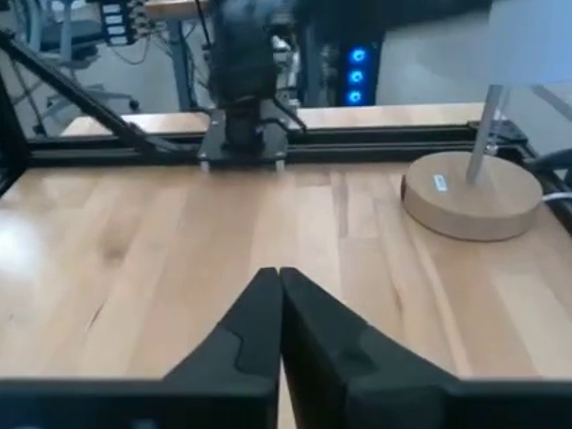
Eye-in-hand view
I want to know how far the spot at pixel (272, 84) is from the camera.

59.1 cm

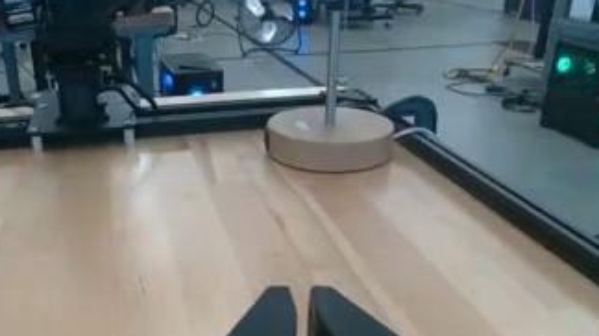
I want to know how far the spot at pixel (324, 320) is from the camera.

9.0 cm

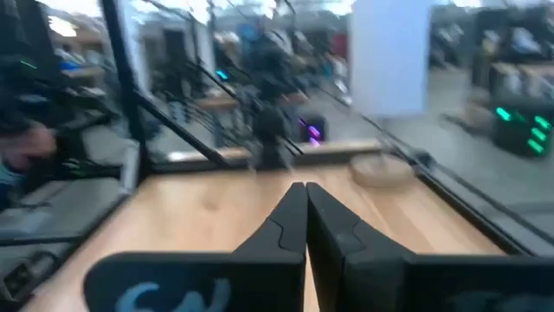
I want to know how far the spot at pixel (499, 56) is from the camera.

318.2 cm

